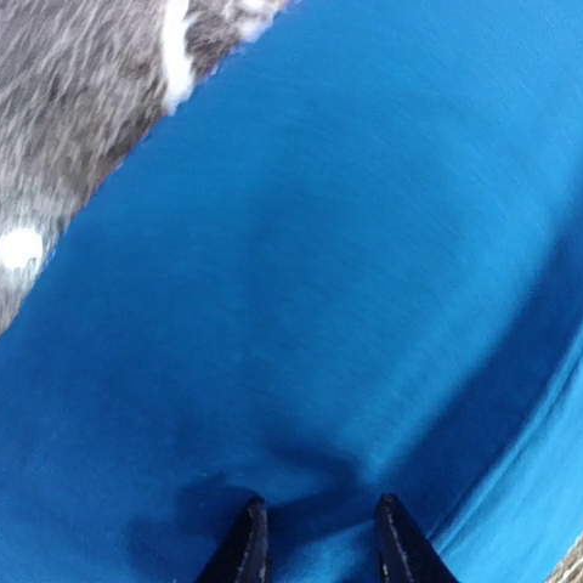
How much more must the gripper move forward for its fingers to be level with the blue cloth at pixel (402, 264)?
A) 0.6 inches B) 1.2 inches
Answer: B) 1.2 inches
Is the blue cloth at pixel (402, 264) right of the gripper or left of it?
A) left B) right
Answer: B) right
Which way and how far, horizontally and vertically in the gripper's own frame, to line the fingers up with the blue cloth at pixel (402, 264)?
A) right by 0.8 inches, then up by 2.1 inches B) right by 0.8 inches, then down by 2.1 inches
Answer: A) right by 0.8 inches, then up by 2.1 inches
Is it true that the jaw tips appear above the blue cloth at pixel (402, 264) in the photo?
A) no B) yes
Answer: A) no
